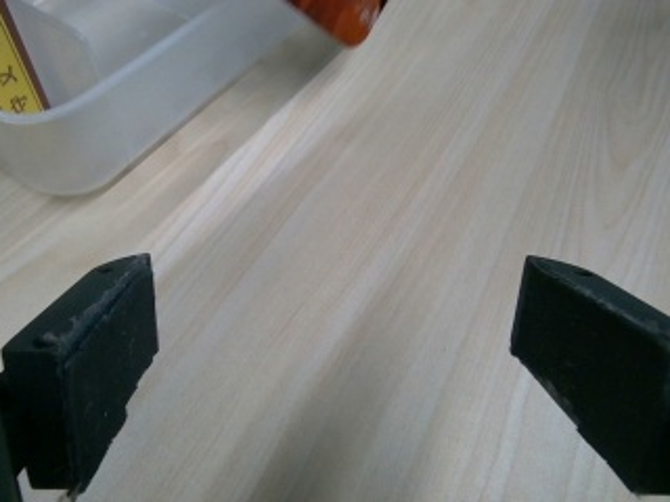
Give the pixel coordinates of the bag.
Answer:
(344, 17)

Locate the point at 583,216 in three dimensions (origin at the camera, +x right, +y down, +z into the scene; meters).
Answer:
(0.111, -0.016, 0.214)

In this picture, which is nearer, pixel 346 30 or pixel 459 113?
pixel 346 30

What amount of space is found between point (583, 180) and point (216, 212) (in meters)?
0.17

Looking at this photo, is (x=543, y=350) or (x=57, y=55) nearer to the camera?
(x=543, y=350)

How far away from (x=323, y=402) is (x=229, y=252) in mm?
68

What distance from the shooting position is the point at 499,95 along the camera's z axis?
0.25 meters

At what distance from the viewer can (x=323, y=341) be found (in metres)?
0.16

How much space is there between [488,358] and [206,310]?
104 millimetres

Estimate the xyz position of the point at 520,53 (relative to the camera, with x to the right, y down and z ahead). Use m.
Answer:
(0.109, -0.118, 0.279)

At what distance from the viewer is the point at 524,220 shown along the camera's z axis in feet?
0.68

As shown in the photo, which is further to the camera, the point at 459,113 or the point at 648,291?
the point at 459,113

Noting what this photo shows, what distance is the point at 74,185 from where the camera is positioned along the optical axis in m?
0.17

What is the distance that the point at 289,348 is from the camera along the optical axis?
0.525 ft

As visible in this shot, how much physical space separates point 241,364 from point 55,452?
0.09 metres

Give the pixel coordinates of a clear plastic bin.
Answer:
(114, 116)

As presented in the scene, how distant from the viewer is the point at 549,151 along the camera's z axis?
235 millimetres

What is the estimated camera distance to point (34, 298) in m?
0.15

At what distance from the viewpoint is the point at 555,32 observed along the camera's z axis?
0.30 m
